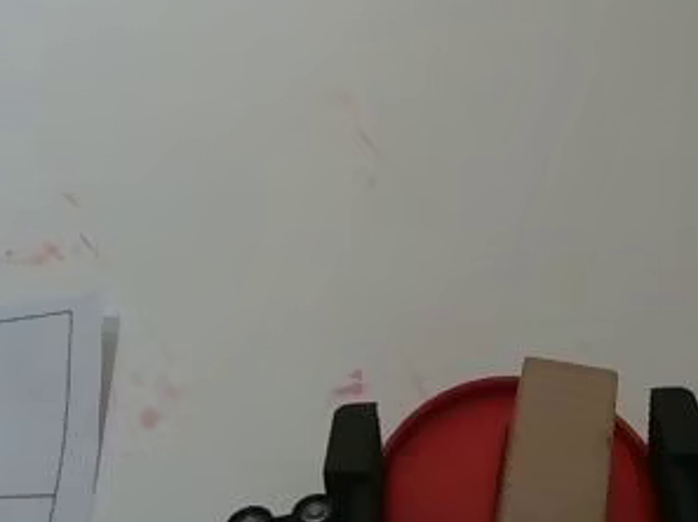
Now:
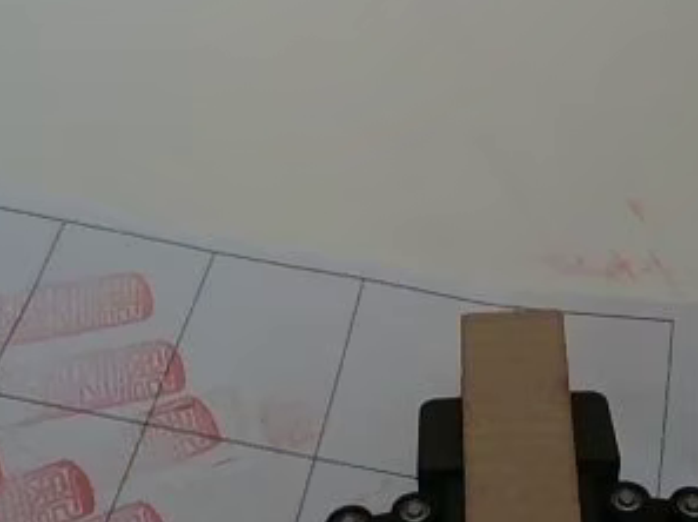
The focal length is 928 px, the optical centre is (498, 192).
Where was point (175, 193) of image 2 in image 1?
out of view
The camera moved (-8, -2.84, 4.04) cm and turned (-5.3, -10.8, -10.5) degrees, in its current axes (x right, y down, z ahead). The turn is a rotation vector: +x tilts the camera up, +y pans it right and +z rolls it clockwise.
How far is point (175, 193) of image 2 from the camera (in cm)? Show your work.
Same point in image 1: out of view, so can't triangulate
Estimated depth ≈ 20.1 cm
